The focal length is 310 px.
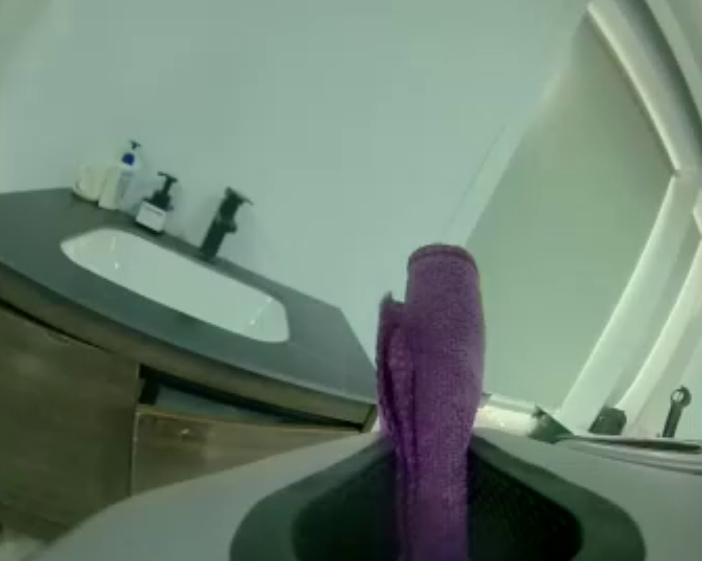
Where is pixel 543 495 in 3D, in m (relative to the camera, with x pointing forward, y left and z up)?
(0.057, -0.043, -0.052)

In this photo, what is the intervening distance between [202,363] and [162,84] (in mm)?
739

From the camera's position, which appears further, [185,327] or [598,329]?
[598,329]

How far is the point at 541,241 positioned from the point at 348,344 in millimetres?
1121

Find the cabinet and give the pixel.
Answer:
[53,415]

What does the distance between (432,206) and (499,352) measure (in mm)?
927

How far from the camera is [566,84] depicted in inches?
42.81

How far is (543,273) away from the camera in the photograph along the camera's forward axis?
1.391 m

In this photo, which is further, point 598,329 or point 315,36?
point 598,329

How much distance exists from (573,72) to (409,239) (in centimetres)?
118.0

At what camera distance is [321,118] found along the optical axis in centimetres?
84.8

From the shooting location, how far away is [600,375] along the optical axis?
1746mm

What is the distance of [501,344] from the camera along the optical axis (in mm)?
1468

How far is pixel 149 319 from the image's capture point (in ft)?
1.517

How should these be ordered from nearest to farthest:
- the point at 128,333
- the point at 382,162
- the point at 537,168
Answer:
the point at 128,333 → the point at 382,162 → the point at 537,168

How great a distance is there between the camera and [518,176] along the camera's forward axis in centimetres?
118.2

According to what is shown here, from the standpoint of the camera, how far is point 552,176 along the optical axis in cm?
122.4

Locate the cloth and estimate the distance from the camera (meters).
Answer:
[436,467], 0.089 meters

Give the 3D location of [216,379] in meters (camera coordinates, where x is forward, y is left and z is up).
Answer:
(0.489, 0.215, -0.156)
